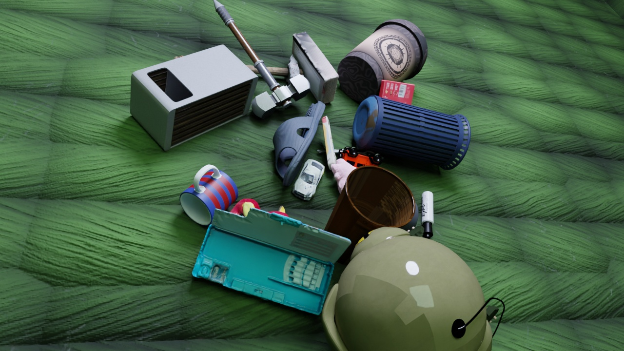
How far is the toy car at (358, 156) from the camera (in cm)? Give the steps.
Edge pixels: (336, 152), (379, 164)
Real size across the view ≈ 10.3 cm
Size in the image = √((379 - 336)² + (164 - 152)²) = 45 px
Focal length ≈ 450 px
Depth = focal length × real size / size in the image = 450 × 10.3 / 45 = 103.0 cm
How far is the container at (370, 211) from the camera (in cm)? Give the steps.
Edge pixels: (325, 230), (406, 185)
Real size across the view ≈ 17.4 cm
Size in the image = √((406 - 325)² + (230 - 185)²) = 93 px
Depth = focal length × real size / size in the image = 450 × 17.4 / 93 = 84.2 cm
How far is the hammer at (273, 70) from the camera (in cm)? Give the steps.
Edge pixels: (174, 58), (288, 72)
Real size across the view ≈ 28.2 cm
Size in the image = √((288 - 174)² + (72 - 58)²) = 115 px
Depth = focal length × real size / size in the image = 450 × 28.2 / 115 = 110.3 cm
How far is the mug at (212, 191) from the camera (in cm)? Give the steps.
Edge pixels: (187, 215), (228, 175)
Real size across the view ≈ 10.3 cm
Size in the image = √((228 - 187)² + (215 - 175)²) = 57 px
Depth = focal length × real size / size in the image = 450 × 10.3 / 57 = 81.3 cm
